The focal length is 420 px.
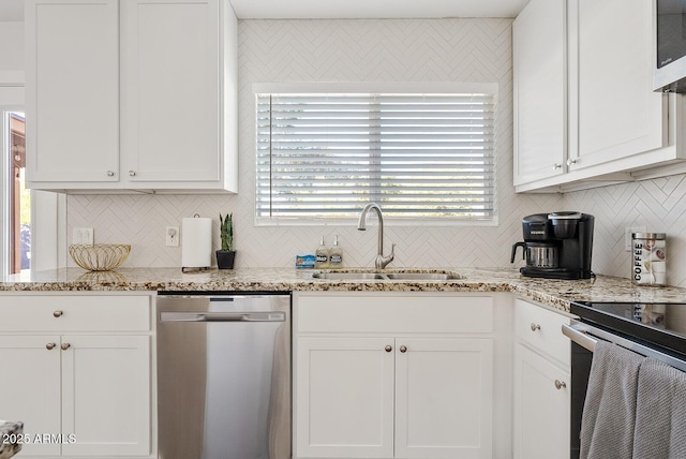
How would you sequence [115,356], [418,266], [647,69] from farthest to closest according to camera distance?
[418,266] > [115,356] > [647,69]

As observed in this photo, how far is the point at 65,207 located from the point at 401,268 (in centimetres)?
204

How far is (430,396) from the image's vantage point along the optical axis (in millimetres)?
1809

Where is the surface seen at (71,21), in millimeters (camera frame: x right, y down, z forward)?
(-1400, -1069, 2145)

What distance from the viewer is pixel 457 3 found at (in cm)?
233

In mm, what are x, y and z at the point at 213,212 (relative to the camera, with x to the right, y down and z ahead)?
(-775, -100, 2498)

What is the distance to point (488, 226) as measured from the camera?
251 cm

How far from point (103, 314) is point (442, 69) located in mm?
2221

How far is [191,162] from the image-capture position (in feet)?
7.11

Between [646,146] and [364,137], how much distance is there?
1.47 meters

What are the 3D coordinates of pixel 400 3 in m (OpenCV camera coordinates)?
(0.32, -1.26, 2.32)

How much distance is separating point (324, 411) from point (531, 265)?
3.88 feet

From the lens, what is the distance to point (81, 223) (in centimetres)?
250

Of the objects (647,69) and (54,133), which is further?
(54,133)

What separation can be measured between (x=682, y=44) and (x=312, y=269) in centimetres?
182

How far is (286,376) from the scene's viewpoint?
182cm

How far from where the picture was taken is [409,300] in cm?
182

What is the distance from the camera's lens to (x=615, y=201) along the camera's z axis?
79.1 inches

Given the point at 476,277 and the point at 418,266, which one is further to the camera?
the point at 418,266

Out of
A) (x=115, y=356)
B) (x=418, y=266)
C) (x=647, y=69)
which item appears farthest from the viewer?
(x=418, y=266)

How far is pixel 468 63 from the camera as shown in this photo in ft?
8.16

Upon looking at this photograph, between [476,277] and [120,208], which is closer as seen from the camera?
[476,277]

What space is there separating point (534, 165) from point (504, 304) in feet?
2.57
